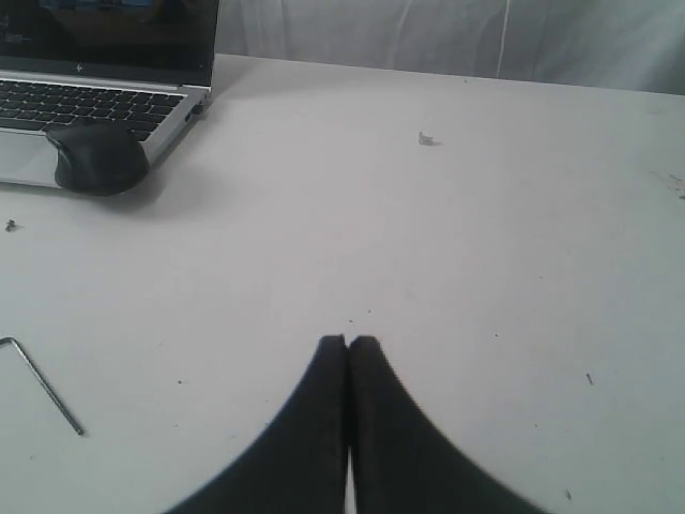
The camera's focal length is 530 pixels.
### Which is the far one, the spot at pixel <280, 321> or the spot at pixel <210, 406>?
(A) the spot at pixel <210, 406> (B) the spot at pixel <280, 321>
B

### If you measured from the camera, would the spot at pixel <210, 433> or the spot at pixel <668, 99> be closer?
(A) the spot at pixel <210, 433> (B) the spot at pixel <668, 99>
A

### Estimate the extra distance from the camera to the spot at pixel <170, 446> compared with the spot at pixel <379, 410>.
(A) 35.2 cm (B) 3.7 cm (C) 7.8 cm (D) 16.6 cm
D

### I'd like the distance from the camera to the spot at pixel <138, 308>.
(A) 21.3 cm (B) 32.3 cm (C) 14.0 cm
B

